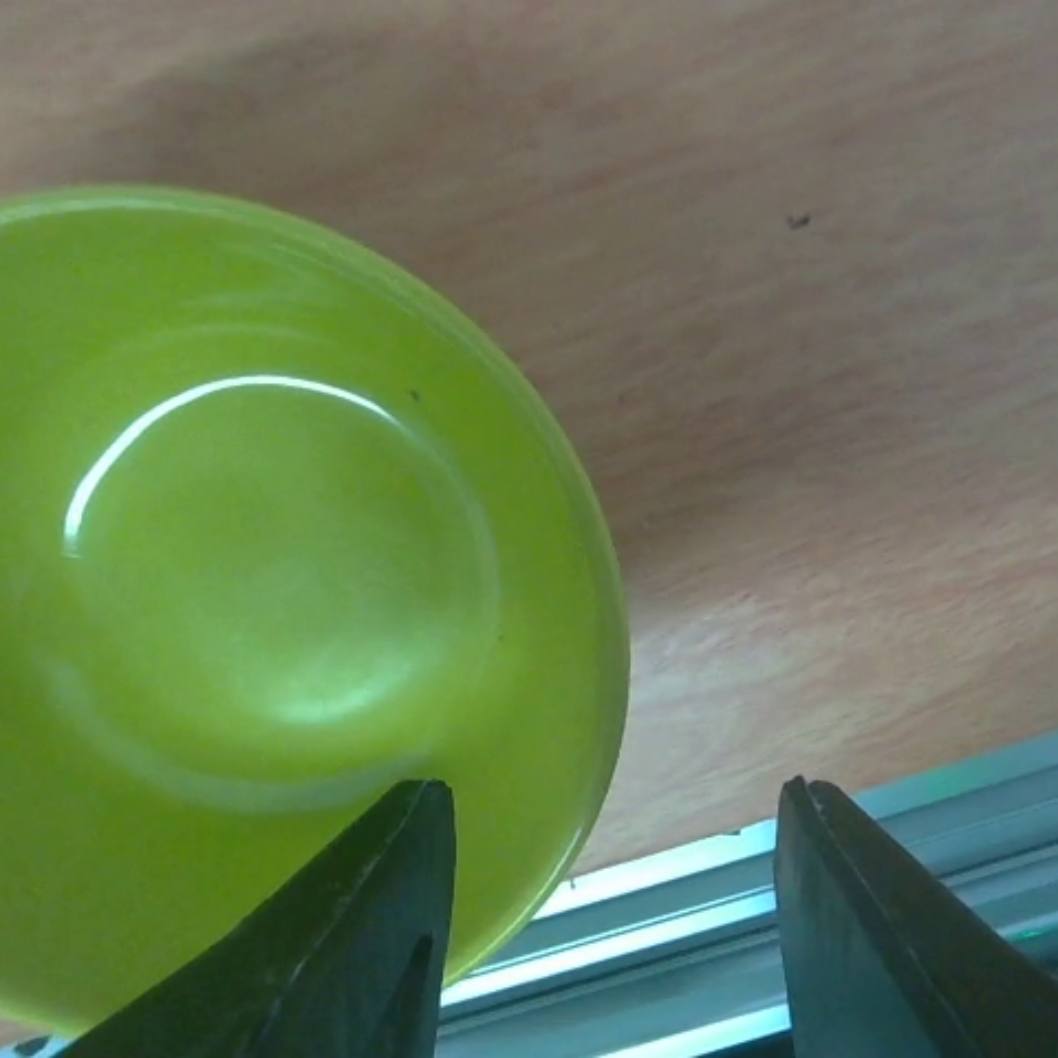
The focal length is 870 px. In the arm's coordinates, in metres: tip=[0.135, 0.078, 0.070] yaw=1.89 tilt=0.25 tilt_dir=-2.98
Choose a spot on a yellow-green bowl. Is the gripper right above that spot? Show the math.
Yellow-green bowl: at (245, 571)
Where the gripper would land: (614, 766)
Offset right in the picture ≈ -0.063 m
Offset up in the picture ≈ 0.013 m
Picture right, in the arm's axes = (cos(yaw), sin(yaw)) = (cos(1.89), sin(1.89)) = (-0.314, 0.949)
Picture up, in the arm's axes = (-sin(yaw), cos(yaw)) = (-0.949, -0.314)
Move = offset right · picture right + offset up · picture up = -0.063 · (-0.314, 0.949) + 0.013 · (-0.949, -0.314) = (0.007, -0.064) m
New position = tip + move = (0.135, 0.078) + (0.007, -0.064) = (0.142, 0.014) m
Distance to move = √(0.007² + (-0.064)²) = 0.064 m
Lined up (within 0.02 m)? 0.064 ≥ 0.02, so no
